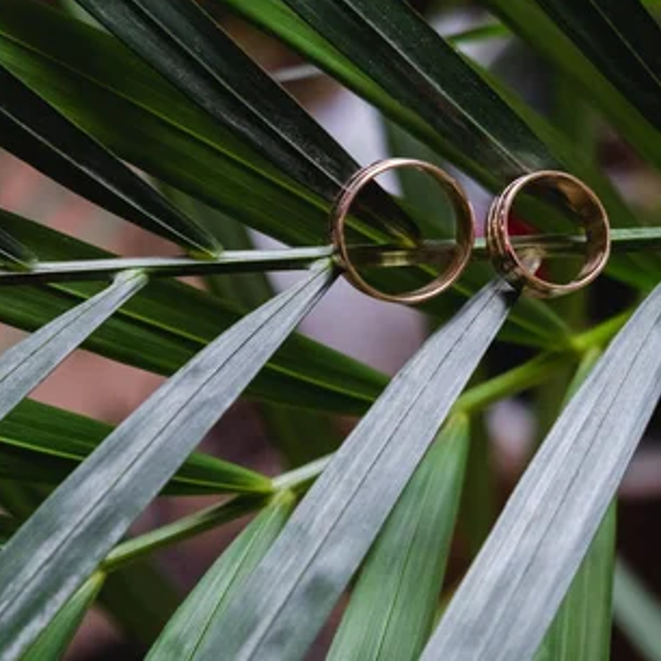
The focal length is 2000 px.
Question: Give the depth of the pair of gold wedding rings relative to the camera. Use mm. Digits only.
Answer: 279

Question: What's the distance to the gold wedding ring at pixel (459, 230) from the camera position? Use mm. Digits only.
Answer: 290

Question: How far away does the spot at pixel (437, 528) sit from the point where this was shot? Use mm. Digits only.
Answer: 296

